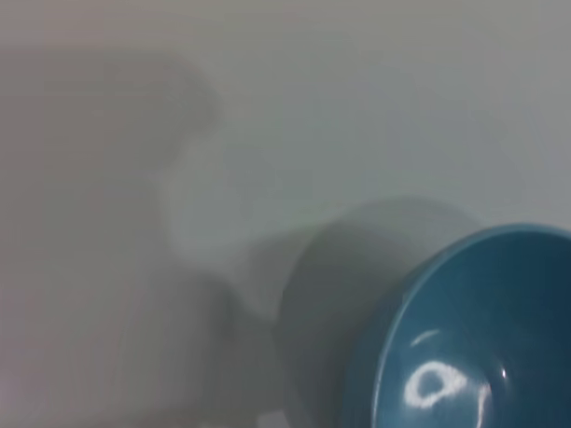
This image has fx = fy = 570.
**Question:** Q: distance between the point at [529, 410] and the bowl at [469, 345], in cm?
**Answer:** They're about 3.9 cm apart.

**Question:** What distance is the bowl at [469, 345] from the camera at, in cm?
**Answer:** I'd say 26.5 cm.

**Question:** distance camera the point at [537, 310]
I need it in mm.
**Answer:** The camera is 256 mm from the point at [537, 310].

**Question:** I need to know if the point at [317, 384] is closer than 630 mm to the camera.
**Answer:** yes

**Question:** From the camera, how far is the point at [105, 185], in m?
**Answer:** 0.242 m, roughly.

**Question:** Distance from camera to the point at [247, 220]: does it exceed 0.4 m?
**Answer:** no

